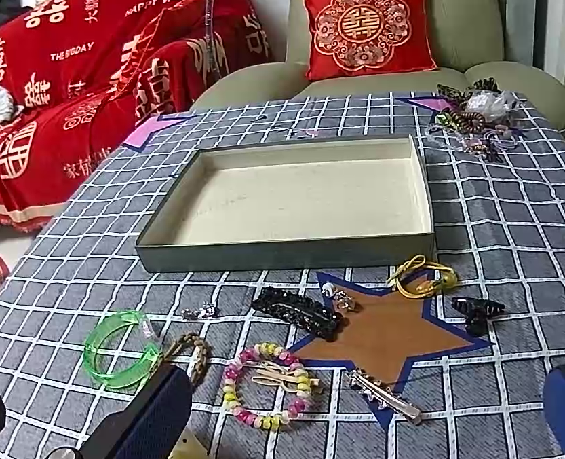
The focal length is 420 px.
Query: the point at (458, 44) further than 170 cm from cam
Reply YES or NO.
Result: NO.
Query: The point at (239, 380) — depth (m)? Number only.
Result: 0.301
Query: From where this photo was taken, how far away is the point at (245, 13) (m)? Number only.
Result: 1.702
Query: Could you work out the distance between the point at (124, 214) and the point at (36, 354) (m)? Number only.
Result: 0.231
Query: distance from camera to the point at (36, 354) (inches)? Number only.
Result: 14.1
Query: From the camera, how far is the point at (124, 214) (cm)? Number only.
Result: 53.6
